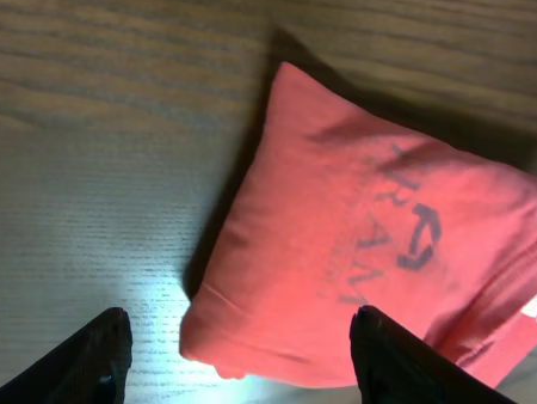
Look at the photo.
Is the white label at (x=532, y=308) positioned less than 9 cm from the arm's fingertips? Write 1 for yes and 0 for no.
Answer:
0
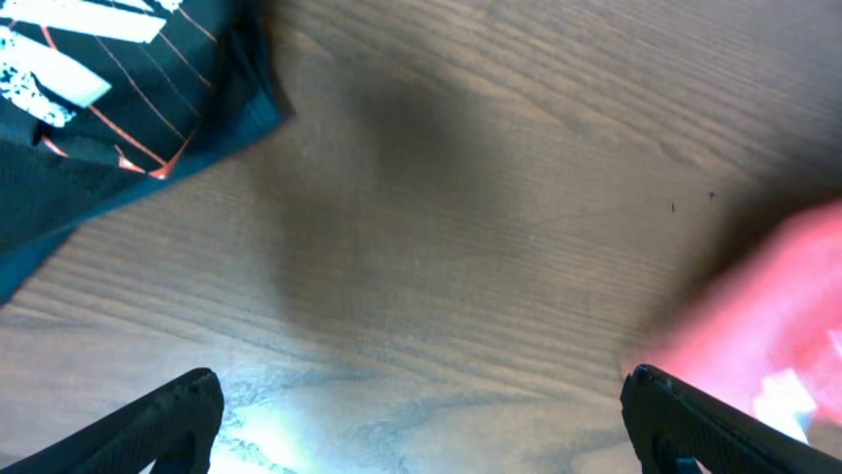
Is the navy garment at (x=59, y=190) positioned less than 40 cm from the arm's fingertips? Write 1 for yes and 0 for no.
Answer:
1
